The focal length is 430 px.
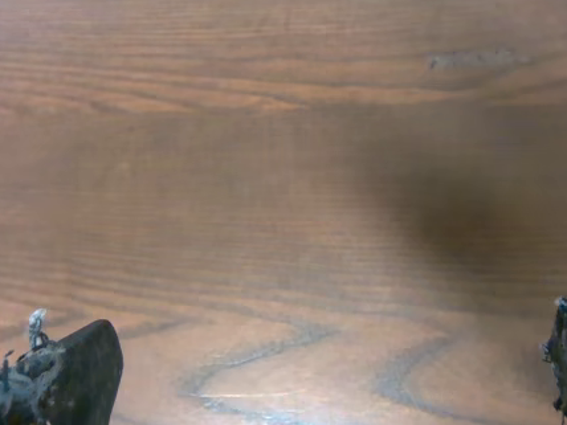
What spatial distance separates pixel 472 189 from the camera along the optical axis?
31.0cm

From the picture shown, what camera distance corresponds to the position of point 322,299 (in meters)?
0.311

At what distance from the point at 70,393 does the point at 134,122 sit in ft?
1.139

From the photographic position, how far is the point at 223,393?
1.007 feet

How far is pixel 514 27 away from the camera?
344mm

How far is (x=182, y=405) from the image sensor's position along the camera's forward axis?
0.311m

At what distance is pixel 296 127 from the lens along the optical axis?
0.360 meters

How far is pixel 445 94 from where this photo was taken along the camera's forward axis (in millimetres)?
339

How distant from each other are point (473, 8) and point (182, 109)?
10.73 inches

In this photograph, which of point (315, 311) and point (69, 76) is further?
point (69, 76)

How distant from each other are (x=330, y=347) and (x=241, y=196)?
136mm

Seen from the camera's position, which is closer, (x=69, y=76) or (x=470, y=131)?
(x=470, y=131)

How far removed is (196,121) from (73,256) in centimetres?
15.1

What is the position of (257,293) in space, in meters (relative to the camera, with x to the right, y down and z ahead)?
(-0.018, 0.060, 0.324)

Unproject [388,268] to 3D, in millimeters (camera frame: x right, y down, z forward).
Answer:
(77, 40, 307)

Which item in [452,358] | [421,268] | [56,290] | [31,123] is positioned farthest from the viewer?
[31,123]

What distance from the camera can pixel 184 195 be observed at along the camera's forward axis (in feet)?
1.193

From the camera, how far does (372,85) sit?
0.356 m

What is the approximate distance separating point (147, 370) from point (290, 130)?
8.45 inches

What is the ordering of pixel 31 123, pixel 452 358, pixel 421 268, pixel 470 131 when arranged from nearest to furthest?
pixel 452 358 → pixel 421 268 → pixel 470 131 → pixel 31 123

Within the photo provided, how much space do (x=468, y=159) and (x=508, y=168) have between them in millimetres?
30

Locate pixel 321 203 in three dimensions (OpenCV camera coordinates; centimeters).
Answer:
(3.0, -0.7, 33.5)
